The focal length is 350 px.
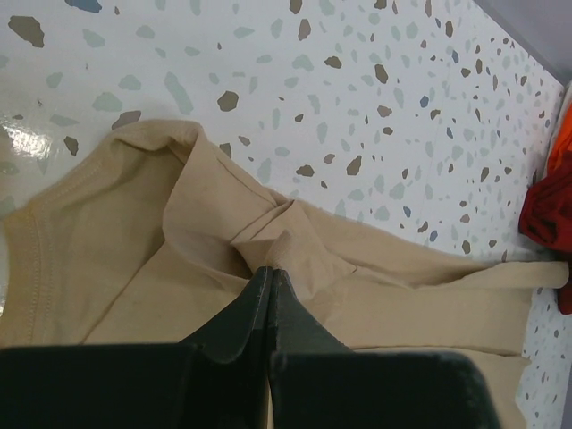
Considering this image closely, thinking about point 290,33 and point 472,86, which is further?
point 472,86

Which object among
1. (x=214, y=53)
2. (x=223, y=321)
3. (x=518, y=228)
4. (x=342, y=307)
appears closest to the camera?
(x=223, y=321)

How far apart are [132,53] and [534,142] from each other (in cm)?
56.2

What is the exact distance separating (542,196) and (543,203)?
1.1cm

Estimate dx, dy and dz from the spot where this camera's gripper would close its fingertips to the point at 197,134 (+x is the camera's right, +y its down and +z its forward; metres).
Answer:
(-0.059, -0.083, 0.099)

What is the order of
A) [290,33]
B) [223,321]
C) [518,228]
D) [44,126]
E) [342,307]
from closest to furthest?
[223,321] → [44,126] → [290,33] → [342,307] → [518,228]

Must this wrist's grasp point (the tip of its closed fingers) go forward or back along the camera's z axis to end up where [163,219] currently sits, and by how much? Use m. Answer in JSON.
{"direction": "forward", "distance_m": 0.098}

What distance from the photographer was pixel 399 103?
0.375m

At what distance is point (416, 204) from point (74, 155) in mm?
335

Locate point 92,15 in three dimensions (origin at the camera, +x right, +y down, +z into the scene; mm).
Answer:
(-131, -133, 226)

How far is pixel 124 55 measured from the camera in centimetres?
23.7

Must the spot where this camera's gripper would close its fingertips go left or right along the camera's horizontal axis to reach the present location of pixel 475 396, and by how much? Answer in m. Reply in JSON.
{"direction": "right", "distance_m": 0.025}

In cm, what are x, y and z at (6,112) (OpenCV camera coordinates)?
(-17.2, -6.3, 20.7)

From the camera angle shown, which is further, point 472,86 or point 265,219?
point 472,86

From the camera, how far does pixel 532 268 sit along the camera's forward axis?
1.662 ft

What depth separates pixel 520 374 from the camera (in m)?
0.544

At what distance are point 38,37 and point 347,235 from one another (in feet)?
0.908

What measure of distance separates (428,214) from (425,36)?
203mm

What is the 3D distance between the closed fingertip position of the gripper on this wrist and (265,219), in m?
0.137

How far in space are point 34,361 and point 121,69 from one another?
252mm

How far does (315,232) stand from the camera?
315 millimetres

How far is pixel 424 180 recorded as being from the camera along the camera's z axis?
40.4 cm

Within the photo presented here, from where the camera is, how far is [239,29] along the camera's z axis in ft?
0.911

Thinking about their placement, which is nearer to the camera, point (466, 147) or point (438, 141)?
point (438, 141)

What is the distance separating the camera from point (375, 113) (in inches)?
14.08

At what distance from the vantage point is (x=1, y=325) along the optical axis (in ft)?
0.697

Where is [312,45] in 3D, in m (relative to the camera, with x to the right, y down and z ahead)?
(0.019, -0.156, 0.314)
